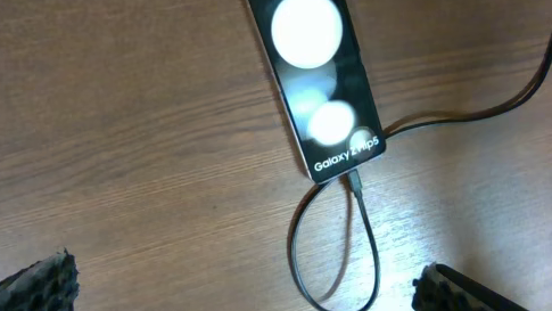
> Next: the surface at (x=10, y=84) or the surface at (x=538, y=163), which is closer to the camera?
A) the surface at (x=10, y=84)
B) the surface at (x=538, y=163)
A
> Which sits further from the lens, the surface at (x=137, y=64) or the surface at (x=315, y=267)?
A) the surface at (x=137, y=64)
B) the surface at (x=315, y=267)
B
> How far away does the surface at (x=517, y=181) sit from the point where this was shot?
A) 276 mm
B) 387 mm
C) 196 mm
B
